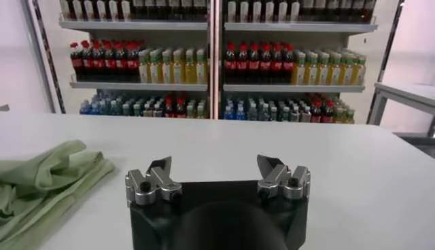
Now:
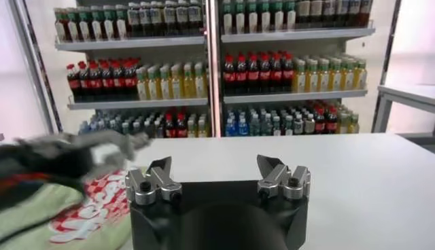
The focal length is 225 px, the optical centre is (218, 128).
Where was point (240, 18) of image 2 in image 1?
[244, 7]
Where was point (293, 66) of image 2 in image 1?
[294, 58]
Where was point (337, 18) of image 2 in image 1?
[340, 12]
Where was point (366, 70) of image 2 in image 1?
[365, 66]
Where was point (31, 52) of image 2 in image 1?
[35, 29]
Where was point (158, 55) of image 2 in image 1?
[162, 39]
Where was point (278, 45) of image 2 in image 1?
[280, 36]
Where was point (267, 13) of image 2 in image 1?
[271, 3]
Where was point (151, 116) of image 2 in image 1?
[151, 99]
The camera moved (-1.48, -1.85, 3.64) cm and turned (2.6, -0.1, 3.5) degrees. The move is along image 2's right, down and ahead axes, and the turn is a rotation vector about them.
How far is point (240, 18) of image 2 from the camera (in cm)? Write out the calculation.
Same point in image 1: (244, 7)
Lens distortion: small
Without the rotation = (244, 7) rotated by (-2.6, 0.1, -3.5) degrees = (237, 19)
Shift in x = 237 - 240 = -3 px, too small to triangulate
Estimated depth: about 130.3 cm
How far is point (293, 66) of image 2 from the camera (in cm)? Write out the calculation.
Same point in image 1: (294, 58)
Lens distortion: small
Without the rotation = (294, 58) rotated by (-2.6, 0.1, -3.5) degrees = (289, 65)
Shift in x = 289 - 293 = -4 px, too small to triangulate
Estimated depth: about 139.7 cm
